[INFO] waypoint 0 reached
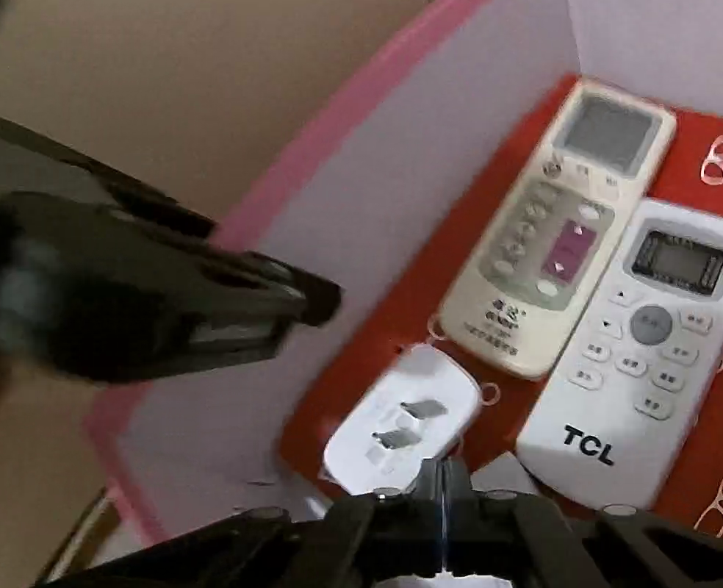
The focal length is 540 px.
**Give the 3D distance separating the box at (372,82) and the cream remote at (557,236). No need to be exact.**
0.10 meters

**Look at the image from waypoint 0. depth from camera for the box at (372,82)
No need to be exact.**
0.20 meters

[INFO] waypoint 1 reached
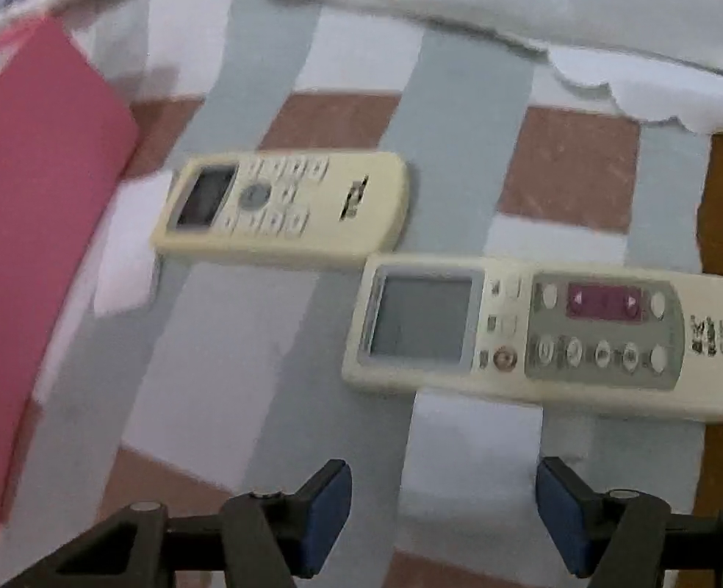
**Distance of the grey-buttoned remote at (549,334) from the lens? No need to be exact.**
0.17 meters

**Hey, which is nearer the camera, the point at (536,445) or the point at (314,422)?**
the point at (536,445)

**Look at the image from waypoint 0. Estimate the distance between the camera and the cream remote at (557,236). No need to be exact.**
0.21 meters

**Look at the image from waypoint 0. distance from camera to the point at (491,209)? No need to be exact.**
0.24 meters

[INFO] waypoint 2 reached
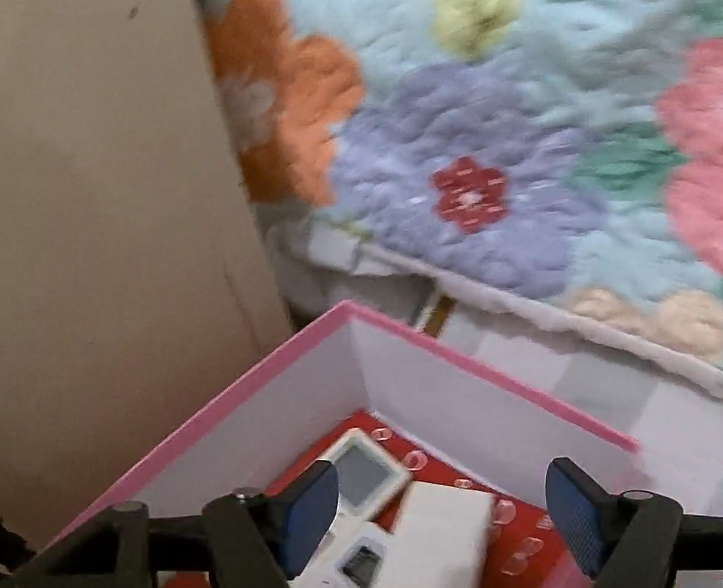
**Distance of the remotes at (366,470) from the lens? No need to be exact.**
0.33 meters

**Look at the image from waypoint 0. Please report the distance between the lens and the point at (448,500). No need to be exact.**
0.10 meters

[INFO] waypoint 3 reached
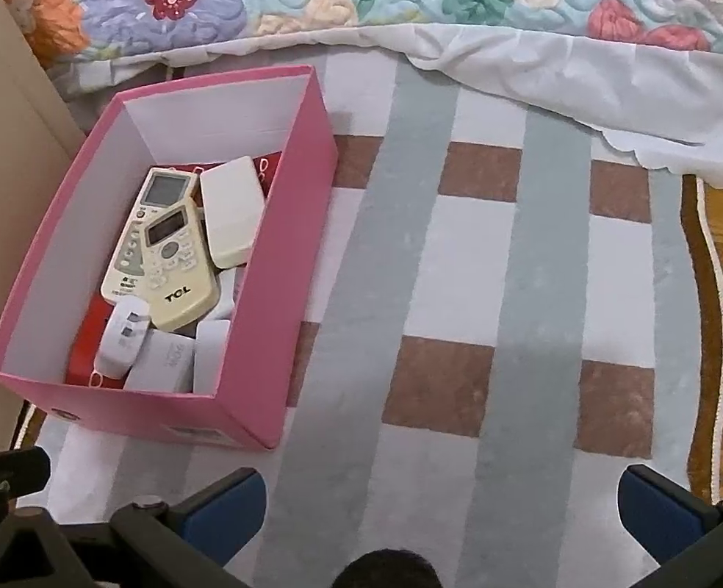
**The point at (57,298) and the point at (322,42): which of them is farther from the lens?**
the point at (322,42)

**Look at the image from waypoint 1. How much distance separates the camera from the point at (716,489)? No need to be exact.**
0.14 meters

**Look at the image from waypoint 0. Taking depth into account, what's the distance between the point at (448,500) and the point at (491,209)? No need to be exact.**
0.17 meters

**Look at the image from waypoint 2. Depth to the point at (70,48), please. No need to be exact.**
0.23 meters

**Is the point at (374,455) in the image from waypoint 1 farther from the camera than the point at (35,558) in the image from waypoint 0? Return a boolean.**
false

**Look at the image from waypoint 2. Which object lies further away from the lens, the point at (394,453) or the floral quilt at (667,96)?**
the point at (394,453)

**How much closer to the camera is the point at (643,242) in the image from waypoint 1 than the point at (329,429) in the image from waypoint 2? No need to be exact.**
0.18 meters

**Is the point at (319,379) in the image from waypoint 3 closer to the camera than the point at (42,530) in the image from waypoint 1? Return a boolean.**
false

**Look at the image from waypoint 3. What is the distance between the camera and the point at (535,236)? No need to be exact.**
0.42 meters

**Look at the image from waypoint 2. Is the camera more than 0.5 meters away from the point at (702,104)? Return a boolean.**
false

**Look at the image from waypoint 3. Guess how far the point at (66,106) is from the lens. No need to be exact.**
0.46 meters

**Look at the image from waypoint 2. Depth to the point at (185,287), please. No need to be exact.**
0.33 meters

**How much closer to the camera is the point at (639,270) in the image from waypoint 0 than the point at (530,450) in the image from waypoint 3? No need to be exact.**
0.15 meters

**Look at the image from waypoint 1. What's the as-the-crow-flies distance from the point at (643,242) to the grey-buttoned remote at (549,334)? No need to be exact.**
0.06 meters

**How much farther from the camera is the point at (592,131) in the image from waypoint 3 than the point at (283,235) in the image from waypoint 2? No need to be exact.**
0.07 meters

